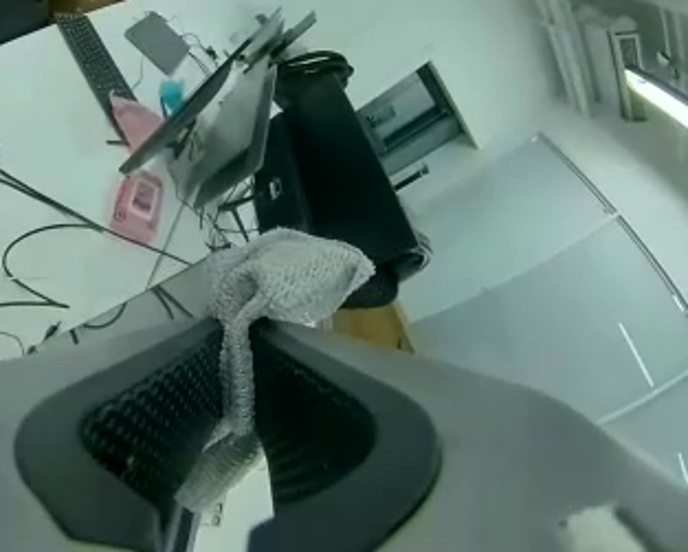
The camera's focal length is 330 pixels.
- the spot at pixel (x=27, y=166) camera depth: 40.5 centimetres
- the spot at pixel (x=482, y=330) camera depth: 263.7 centimetres
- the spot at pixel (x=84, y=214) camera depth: 50.9 centimetres
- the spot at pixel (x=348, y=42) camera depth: 234.8 centimetres
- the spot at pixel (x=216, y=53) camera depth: 125.8 centimetres
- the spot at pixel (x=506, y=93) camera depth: 292.6 centimetres
